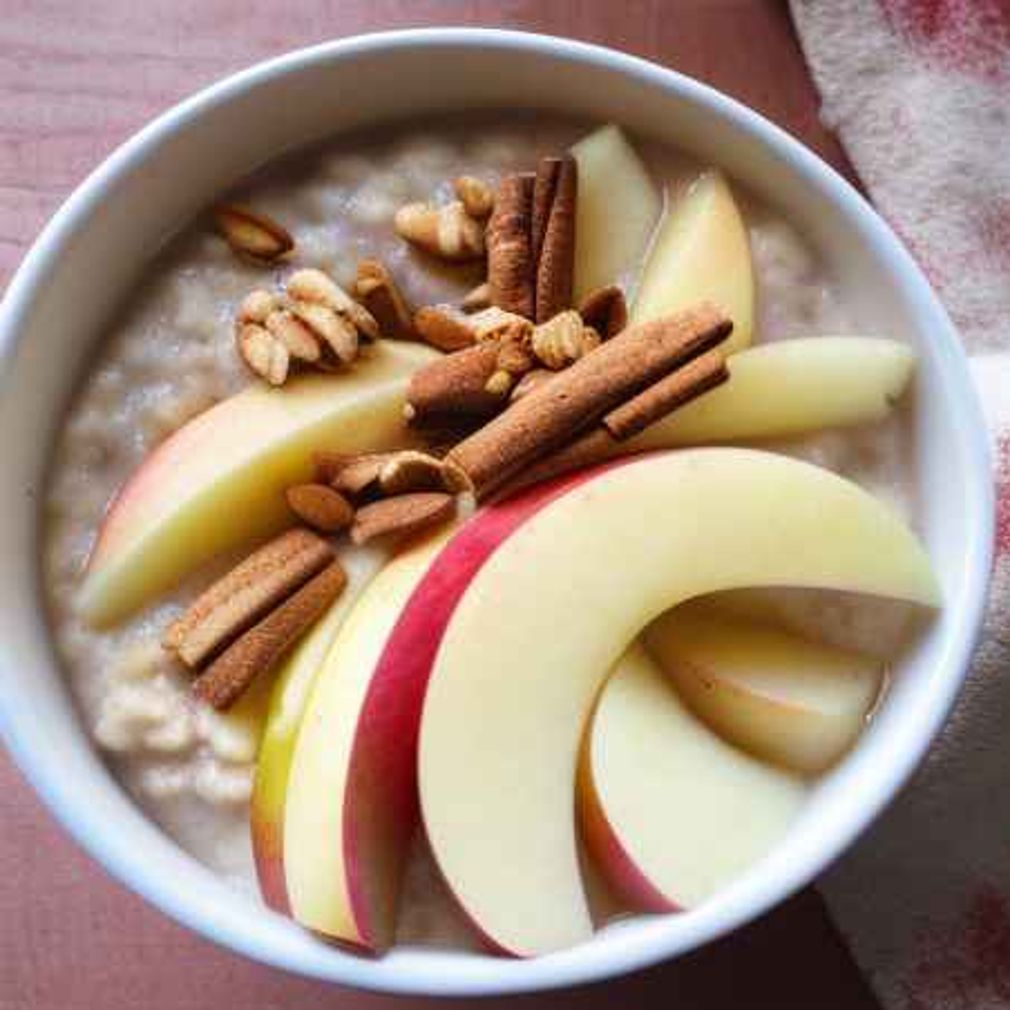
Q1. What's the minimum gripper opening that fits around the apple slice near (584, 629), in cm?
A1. Probably around 2.5 cm.

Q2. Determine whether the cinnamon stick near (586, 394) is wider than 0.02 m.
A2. No.

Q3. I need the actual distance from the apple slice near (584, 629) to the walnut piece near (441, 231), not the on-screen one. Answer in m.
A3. Close to 0.073 m.

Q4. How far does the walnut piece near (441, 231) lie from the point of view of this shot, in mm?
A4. That's 386 mm.

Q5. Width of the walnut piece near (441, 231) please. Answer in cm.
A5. Best guess: 0.9 cm.

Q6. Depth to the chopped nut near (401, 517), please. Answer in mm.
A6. It's roughly 368 mm from the lens.

